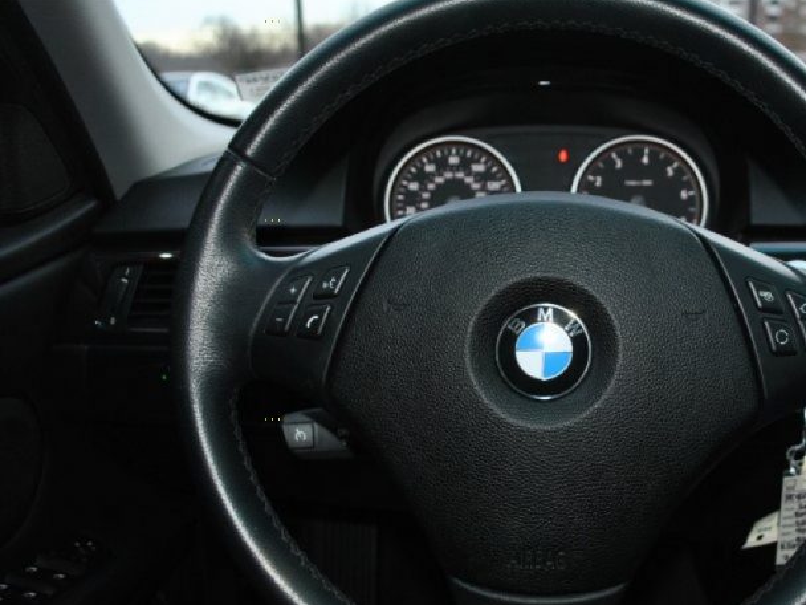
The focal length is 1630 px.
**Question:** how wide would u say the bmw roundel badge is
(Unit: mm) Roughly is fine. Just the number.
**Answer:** 45

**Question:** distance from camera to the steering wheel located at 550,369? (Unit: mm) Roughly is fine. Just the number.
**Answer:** 796

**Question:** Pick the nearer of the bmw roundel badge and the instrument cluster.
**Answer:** bmw roundel badge

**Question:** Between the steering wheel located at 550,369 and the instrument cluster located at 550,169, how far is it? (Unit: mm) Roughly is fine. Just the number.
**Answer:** 478

